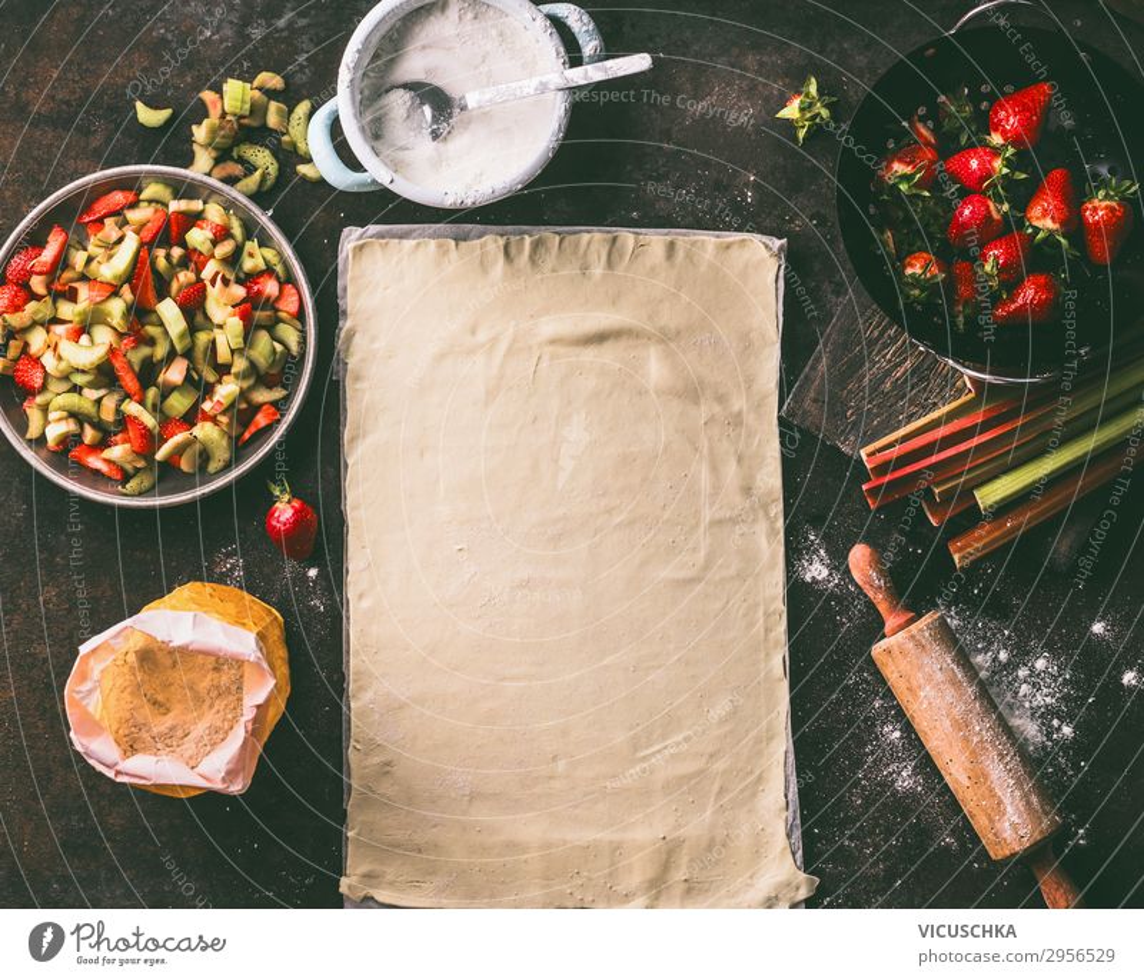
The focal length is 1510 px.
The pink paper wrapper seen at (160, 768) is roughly 12 cm across.
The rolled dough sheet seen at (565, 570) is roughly 27 cm across.
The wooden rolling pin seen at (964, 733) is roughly 5 cm across.
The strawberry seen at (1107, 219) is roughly 3 cm across.
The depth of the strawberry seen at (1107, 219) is 87 cm.
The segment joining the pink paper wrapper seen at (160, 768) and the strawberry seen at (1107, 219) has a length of 63 cm.
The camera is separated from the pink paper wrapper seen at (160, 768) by 88 cm.
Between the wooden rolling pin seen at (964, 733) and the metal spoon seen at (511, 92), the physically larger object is the wooden rolling pin.
